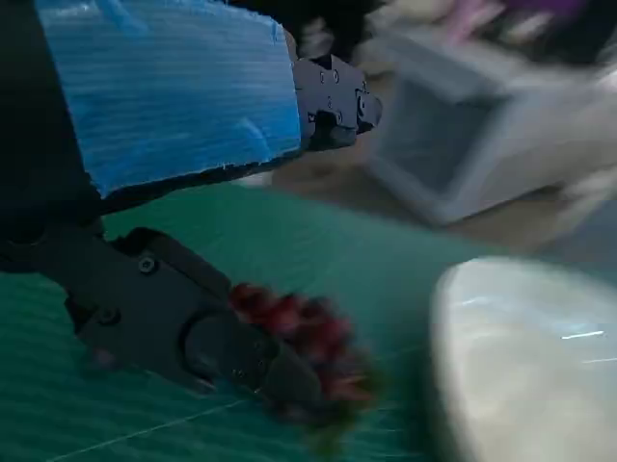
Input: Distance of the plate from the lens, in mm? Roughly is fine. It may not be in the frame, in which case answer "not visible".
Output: The plate sits about 291 mm away.
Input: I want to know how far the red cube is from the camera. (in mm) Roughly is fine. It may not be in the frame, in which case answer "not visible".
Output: not visible
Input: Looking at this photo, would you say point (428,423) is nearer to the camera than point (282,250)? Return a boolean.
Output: True
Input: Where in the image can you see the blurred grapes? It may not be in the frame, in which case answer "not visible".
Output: (308,337)
